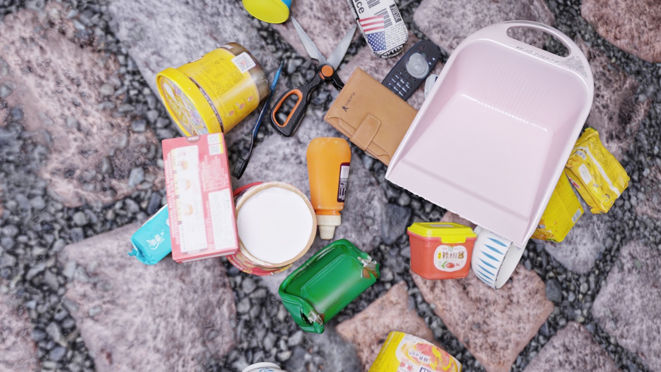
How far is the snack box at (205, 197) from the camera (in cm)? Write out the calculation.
Endpoints: (192, 136), (205, 258)
Actual size ≈ 14.9 cm
Apparent size = √((205 − 192)² + (258 − 136)²) = 123 px
Focal length ≈ 470 px
Depth = focal length × actual size ÷ apparent size = 470 × 14.9 ÷ 123 = 56.9 cm
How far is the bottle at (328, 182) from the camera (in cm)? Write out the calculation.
Endpoints: (330, 137), (321, 238)
Actual size ≈ 15.0 cm
Apparent size = √((330 − 321)² + (238 − 137)²) = 101 px
Depth = focal length × actual size ÷ apparent size = 470 × 15.0 ÷ 101 = 69.8 cm
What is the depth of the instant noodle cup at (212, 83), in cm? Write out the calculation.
Endpoints: (167, 112), (264, 73)
Actual size ≈ 14.4 cm
Apparent size = √((264 − 167)² + (112 − 73)²) = 105 px
Depth = focal length × actual size ÷ apparent size = 470 × 14.4 ÷ 105 = 64.5 cm
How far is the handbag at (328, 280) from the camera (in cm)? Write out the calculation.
Endpoints: (294, 321), (365, 252)
Actual size ≈ 13.6 cm
Apparent size = √((365 − 294)² + (321 − 252)²) = 99 px
Depth = focal length × actual size ÷ apparent size = 470 × 13.6 ÷ 99 = 64.6 cm
